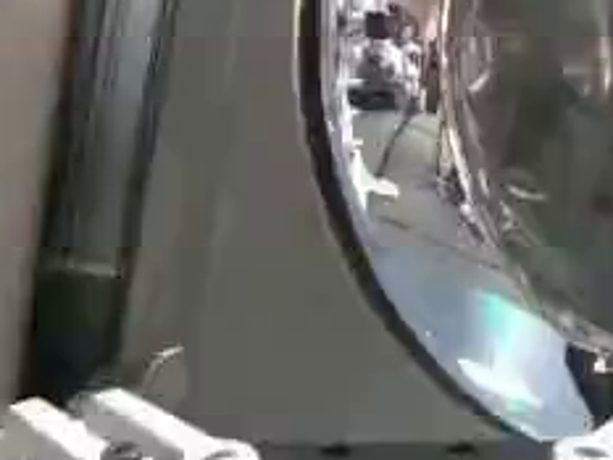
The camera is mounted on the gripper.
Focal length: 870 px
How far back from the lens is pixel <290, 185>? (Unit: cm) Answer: Around 53 cm.
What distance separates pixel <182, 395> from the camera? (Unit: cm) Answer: I'd estimate 56 cm.
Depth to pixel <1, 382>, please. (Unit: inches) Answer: It's roughly 21 in from the lens.
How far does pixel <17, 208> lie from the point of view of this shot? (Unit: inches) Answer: About 20 in from the camera.
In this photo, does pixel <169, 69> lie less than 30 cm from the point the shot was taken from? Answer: no
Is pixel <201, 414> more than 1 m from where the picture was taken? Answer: no
